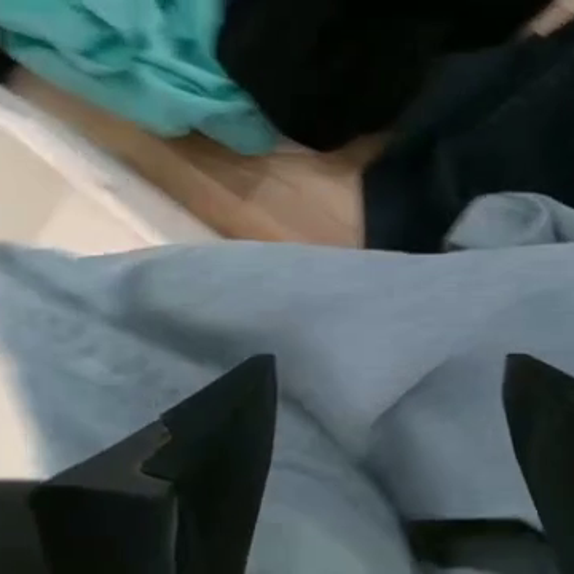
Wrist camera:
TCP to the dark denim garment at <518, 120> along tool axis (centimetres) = 26.1
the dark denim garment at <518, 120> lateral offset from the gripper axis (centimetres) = right: 10.8
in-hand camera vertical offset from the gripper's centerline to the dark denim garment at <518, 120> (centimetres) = up: 4.2
